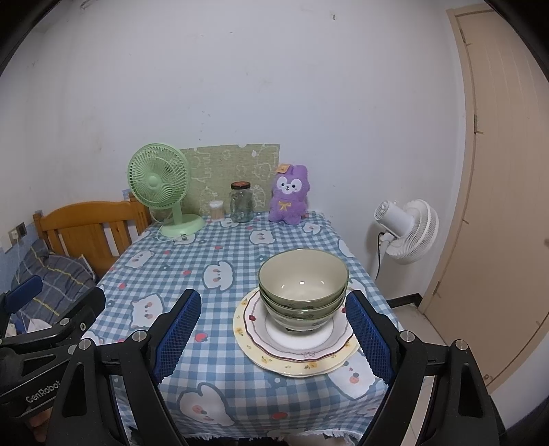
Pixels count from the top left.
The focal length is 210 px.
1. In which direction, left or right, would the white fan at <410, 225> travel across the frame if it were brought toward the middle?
left
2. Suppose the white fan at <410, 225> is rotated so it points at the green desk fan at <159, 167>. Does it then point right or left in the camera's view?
left
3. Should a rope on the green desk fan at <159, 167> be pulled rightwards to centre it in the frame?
yes
